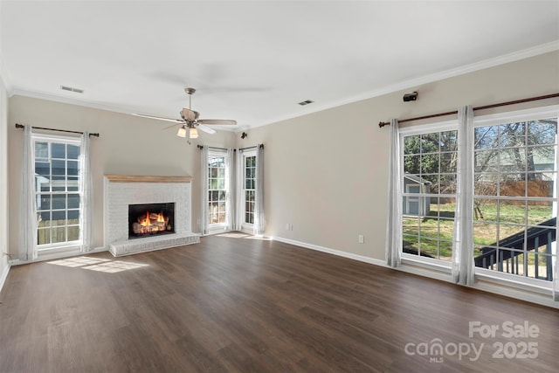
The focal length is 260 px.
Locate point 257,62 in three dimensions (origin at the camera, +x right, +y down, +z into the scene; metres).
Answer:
(-0.29, -1.60, 3.37)

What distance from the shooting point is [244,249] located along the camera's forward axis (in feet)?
17.6

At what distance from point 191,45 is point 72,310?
125 inches

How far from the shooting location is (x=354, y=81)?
4031 mm

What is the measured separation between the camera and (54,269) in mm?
4133

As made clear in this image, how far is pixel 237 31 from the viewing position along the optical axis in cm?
268

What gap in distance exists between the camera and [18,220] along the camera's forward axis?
436cm

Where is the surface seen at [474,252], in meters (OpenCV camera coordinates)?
(2.68, 0.91, 3.57)

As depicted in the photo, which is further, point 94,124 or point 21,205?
point 94,124

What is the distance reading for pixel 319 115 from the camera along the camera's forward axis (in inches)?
210

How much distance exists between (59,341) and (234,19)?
3298 millimetres

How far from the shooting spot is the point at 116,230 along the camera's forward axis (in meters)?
5.32

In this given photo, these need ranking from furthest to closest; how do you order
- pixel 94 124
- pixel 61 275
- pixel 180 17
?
pixel 94 124 > pixel 61 275 > pixel 180 17

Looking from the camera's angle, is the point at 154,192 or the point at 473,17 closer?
the point at 473,17

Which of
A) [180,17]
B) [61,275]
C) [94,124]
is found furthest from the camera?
[94,124]

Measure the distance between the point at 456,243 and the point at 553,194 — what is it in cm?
116

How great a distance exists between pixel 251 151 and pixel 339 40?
14.5 ft

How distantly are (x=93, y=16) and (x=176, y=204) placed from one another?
4.28 metres

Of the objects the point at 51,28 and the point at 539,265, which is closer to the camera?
the point at 51,28

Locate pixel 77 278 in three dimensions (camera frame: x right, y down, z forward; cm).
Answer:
(-291, 132, 375)

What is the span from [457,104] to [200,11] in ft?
11.3

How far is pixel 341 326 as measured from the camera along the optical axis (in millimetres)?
2508

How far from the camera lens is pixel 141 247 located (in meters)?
5.18
